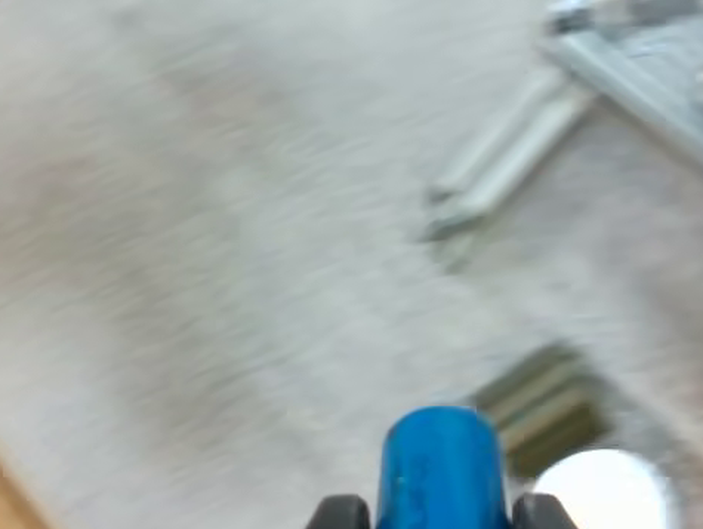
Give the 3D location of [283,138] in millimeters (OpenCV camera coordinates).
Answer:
(-31, -57, 417)

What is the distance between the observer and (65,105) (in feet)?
1.541

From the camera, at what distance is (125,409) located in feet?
1.385

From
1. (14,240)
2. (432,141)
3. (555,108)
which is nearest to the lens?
(555,108)

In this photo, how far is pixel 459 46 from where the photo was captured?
39.3cm

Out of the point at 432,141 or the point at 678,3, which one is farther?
the point at 432,141

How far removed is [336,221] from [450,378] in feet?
0.286

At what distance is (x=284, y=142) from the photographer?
1.366 feet

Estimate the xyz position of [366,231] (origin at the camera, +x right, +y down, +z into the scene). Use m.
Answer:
(0.006, -0.014, 0.392)

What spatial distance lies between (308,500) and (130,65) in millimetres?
231

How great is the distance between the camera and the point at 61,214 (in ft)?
1.503

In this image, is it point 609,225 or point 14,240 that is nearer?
point 609,225

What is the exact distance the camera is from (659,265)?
1.125 feet

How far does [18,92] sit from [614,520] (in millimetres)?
364

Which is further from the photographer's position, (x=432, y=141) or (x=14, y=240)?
(x=14, y=240)

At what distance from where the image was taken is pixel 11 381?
17.75 inches

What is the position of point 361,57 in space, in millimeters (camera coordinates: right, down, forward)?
(5, -93, 410)

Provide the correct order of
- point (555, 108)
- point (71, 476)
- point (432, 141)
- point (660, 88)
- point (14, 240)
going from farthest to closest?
point (14, 240), point (71, 476), point (432, 141), point (555, 108), point (660, 88)

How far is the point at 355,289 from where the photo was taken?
1.277 ft

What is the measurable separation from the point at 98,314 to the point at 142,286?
27 mm

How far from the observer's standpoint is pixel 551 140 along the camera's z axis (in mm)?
353

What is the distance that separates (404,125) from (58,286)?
0.622 feet
